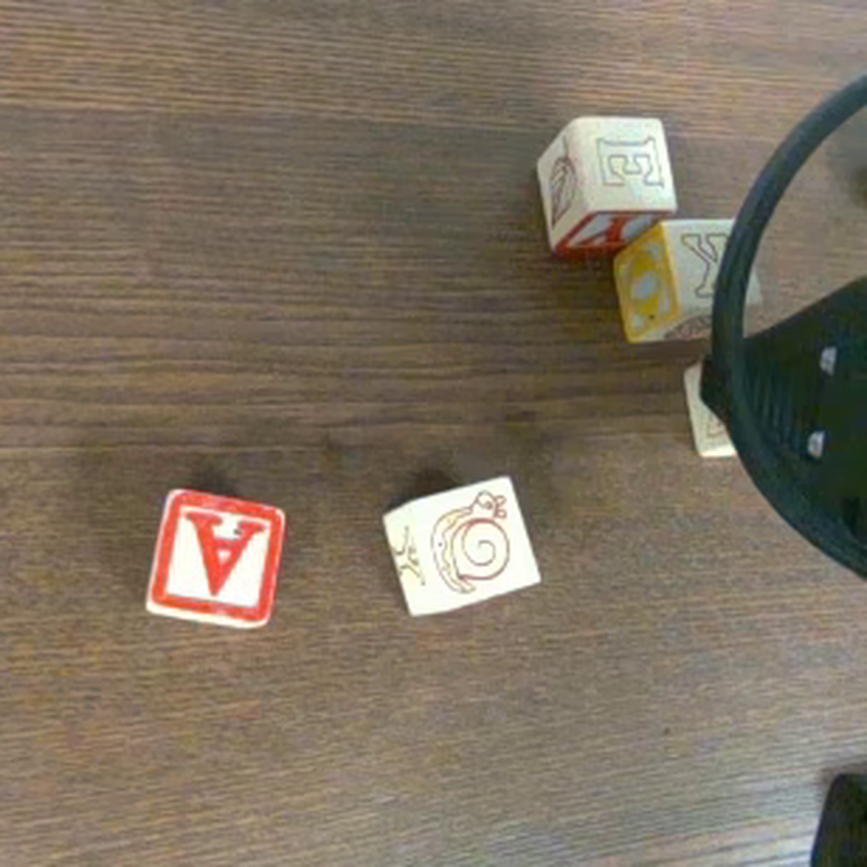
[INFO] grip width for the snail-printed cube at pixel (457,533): 4 cm
